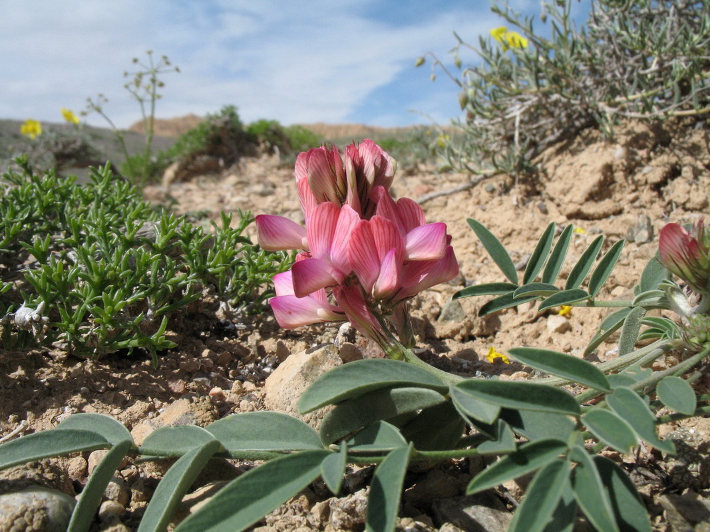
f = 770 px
the depth at the green leaf at <364, 382>? [cm] Tell me briefly. 15.6 cm from the camera.
the depth at the surface at <392, 314>? [cm] Tell me briefly. 18.8 cm from the camera.
the depth at the surface at <6, 456>? [cm] Tell me briefly. 15.9 cm from the camera.
the depth at the pink flower cluster at <353, 243>? [cm] Tell me briefly. 17.1 cm from the camera.
the depth at the pink petal at <363, 255>? [cm] Tell me briefly. 17.3 cm from the camera.
